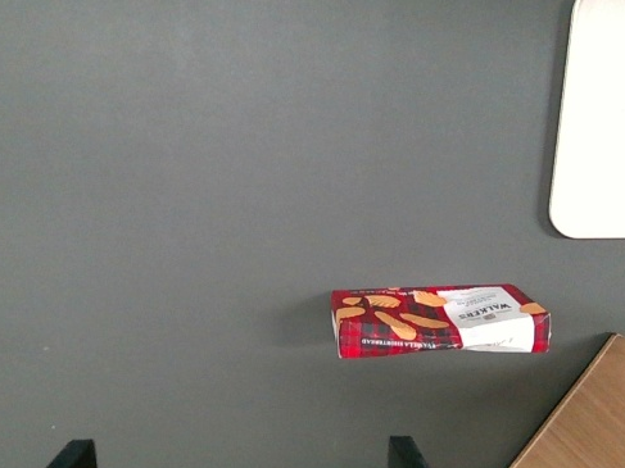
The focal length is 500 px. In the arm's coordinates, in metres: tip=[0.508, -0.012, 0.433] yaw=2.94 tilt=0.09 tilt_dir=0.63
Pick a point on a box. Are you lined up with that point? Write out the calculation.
Box: pixel (440, 321)
Going straight down, the gripper lands at: (284, 244)
Offset right in the picture ≈ 0.165 m
Offset up in the picture ≈ -0.068 m
Picture right, in the arm's axes = (cos(yaw), sin(yaw)) = (cos(2.94), sin(2.94)) = (-0.980, 0.200)
Picture up, in the arm's axes = (-sin(yaw), cos(yaw)) = (-0.200, -0.980)
Move = offset right × picture right + offset up × picture up = 0.165 × (-0.980, 0.200) + (-0.068) × (-0.200, -0.980) = (-0.148, 0.100) m
New position = tip + move = (0.508, -0.012) + (-0.148, 0.100) = (0.360, 0.088) m
Length of the move = √((-0.148)² + 0.100²) = 0.179 m
Lined up (within 0.02 m)? 0.179 ≥ 0.02, so no
